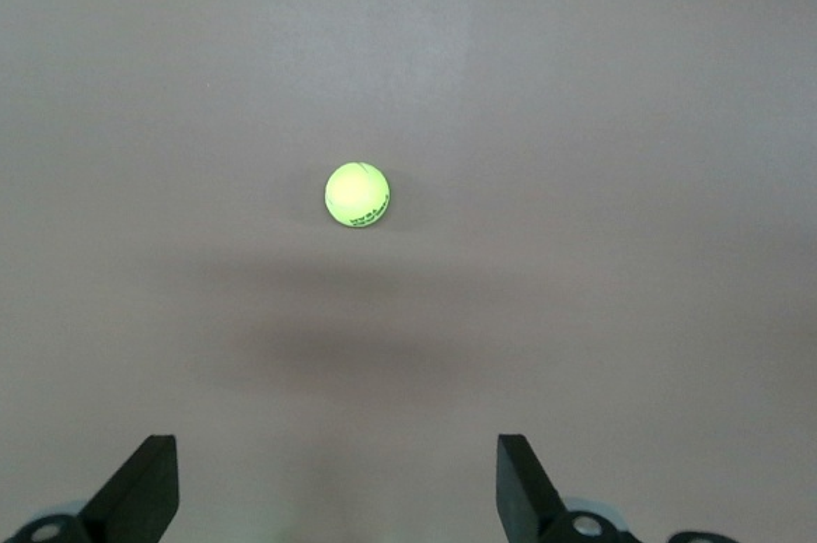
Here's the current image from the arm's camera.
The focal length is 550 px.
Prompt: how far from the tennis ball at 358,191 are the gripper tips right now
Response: The tennis ball at 358,191 is 391 millimetres away.

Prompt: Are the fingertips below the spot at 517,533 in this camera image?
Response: No.

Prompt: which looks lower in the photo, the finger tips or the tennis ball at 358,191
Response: The finger tips are lower in the photo.

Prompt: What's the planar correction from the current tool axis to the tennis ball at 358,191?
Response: Go 5 millimetres left and 76 millimetres up.

